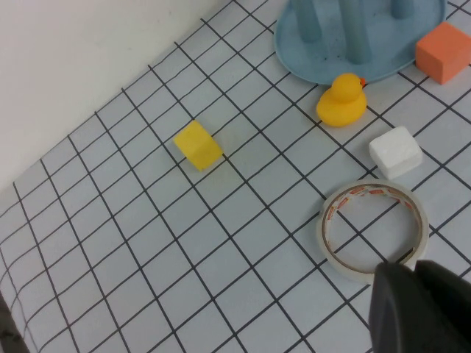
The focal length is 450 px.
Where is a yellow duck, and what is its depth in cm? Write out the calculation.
Position in the image: (342, 104)
Edges: (327, 124), (363, 79)
Apparent size = √((363 − 327)² + (124 − 79)²) = 58 px
Actual size ≈ 5.5 cm
Distance from the camera = focal length × actual size ÷ apparent size = 450 × 5.5 ÷ 58 = 42.7 cm
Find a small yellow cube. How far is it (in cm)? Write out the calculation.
Position in the image: (193, 141)
Edges: (183, 130), (213, 162)
Apparent size = √((213 − 183)² + (162 − 130)²) = 44 px
Actual size ≈ 4.9 cm
Distance from the camera = focal length × actual size ÷ apparent size = 450 × 4.9 ÷ 44 = 50.1 cm
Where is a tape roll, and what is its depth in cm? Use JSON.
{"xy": [383, 187], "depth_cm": 40.3}
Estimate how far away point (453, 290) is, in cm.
9.6
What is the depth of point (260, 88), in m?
0.532
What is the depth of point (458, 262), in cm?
36.6
